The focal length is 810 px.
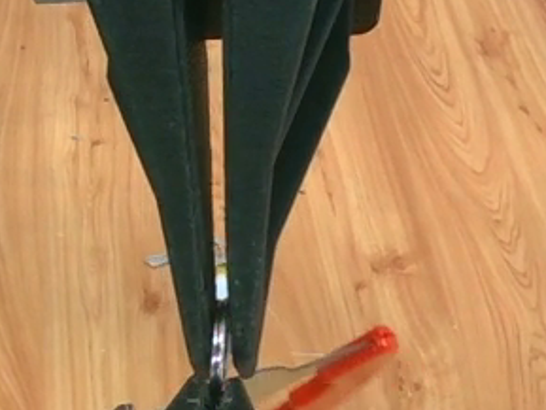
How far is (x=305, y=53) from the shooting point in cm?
13.5

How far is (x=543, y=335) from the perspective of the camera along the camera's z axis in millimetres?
559

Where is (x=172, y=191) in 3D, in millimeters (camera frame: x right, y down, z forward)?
(-17, -2, 137)

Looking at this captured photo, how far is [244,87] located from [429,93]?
56.2 cm

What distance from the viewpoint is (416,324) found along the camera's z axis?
0.542 metres

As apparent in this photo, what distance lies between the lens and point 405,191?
608 millimetres

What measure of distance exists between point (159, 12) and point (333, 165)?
48.5 centimetres

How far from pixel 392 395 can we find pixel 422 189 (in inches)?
6.75

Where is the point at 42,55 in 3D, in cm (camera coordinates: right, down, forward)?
(-17.1, -10.9, 61.0)

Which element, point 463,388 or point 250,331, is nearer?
point 250,331

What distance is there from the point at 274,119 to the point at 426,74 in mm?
575

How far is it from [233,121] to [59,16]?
21.43 inches

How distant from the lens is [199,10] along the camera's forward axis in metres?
0.147

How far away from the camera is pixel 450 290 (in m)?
0.565

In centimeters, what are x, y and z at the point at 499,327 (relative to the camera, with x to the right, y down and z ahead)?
(15.5, 8.5, 55.5)

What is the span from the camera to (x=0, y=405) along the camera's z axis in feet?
1.474

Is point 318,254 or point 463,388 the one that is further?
point 318,254

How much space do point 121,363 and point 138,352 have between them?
13 mm

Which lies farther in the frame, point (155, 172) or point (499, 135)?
point (499, 135)

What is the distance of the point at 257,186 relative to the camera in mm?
136

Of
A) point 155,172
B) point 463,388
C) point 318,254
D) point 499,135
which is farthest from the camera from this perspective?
point 499,135

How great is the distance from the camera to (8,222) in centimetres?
52.1

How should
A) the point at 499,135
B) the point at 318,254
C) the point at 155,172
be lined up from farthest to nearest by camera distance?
the point at 499,135 > the point at 318,254 > the point at 155,172
